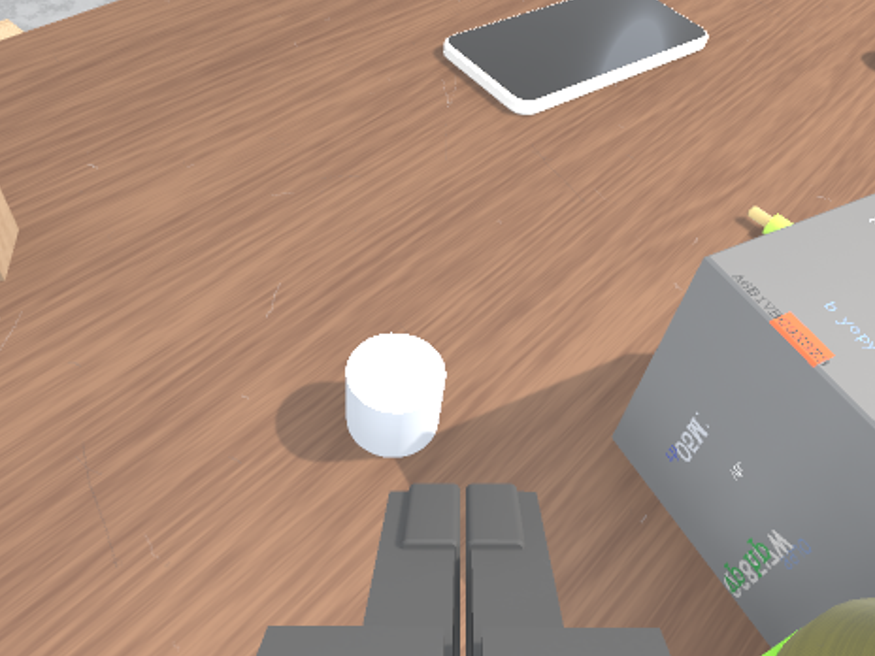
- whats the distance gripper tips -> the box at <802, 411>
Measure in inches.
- approx. 3.7 in
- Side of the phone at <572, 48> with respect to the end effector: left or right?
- right
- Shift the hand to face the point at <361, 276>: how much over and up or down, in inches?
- left 1.6 in, up 0.7 in
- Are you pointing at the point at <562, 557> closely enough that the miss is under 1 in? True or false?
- false
